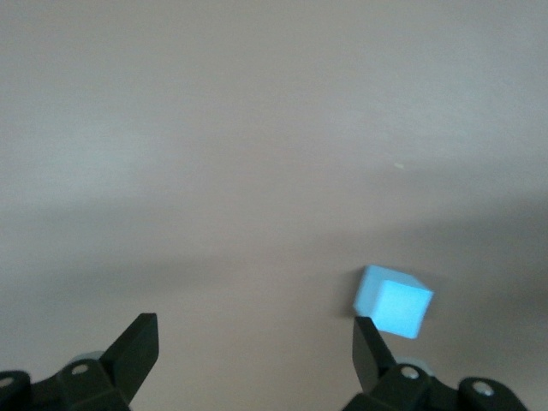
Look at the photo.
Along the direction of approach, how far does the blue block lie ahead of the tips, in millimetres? 199 mm
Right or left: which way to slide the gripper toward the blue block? Right
